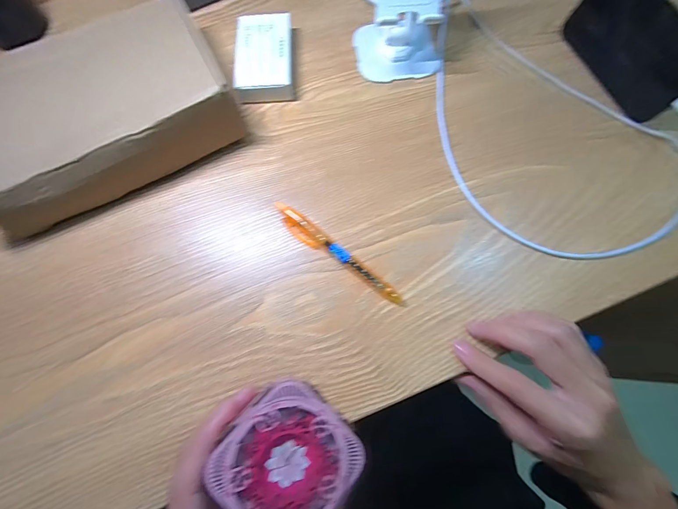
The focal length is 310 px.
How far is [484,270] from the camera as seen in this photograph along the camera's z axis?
0.270 meters

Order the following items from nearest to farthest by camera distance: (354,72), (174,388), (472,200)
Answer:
(174,388) < (472,200) < (354,72)

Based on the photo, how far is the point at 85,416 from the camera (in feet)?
0.775

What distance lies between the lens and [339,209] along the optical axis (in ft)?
0.953

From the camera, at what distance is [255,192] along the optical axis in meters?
0.296

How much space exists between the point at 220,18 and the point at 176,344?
37.4 centimetres

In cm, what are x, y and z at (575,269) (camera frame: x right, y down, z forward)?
(20.5, 1.3, 26.8)

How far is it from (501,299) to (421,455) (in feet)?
0.998

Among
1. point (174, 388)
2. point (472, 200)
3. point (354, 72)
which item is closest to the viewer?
point (174, 388)

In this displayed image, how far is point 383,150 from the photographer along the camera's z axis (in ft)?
1.021

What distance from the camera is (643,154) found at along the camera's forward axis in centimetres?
30.1

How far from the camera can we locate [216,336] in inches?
10.02

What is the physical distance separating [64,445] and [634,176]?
1.764ft

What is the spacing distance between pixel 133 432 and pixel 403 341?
218 millimetres

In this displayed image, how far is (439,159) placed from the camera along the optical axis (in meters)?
0.304

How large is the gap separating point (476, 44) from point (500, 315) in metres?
0.306

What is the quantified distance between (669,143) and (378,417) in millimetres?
469

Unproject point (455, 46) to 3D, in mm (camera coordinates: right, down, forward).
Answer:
(133, -238, 355)

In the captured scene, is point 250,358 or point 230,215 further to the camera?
point 230,215

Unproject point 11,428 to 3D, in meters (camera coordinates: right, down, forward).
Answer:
(-0.249, 0.132, 0.236)

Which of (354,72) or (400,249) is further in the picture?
(354,72)

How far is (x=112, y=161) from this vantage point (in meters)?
0.266

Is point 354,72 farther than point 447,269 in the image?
Yes
